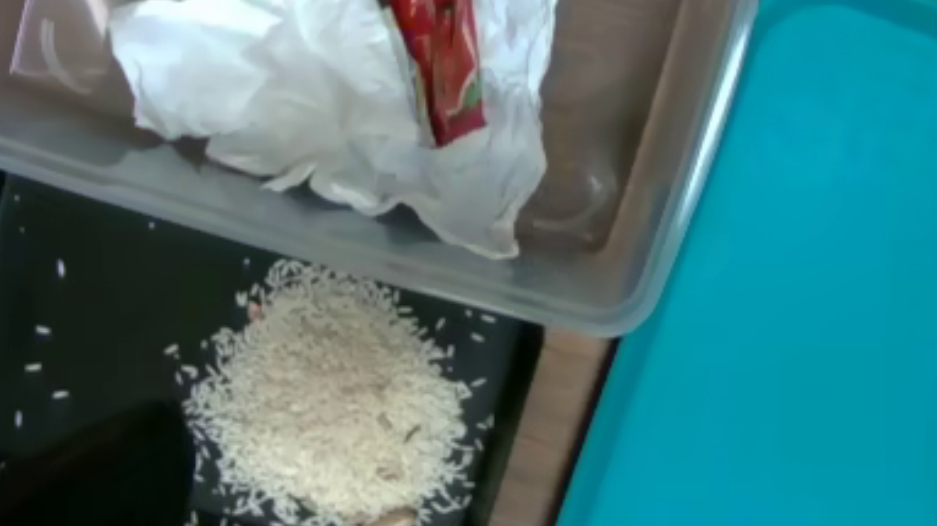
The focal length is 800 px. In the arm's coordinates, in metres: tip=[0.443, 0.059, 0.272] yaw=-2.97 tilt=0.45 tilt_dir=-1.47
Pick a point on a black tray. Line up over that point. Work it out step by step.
Black tray: pixel (20, 258)
Spot straight below the gripper: (554, 224)
Gap right in the image ≈ -0.248 m
Gap up in the image ≈ -0.018 m
Image right, in the arm's axes = (cos(yaw), sin(yaw)) = (cos(-2.97), sin(-2.97)) = (-0.985, -0.171)
Image up, in the arm's axes = (-sin(yaw), cos(yaw)) = (0.171, -0.985)
Move = gap right × image right + gap up × image up = -0.248 × (-0.985, -0.171) + (-0.018) × (0.171, -0.985) = (0.241, 0.060) m
Goal = tip + move = (0.443, 0.059) + (0.241, 0.060) = (0.684, 0.119) m
Distance to move = √(0.241² + 0.060²) = 0.248 m
Lined up already (within 0.02 m)? 0.248 ≥ 0.02, so no
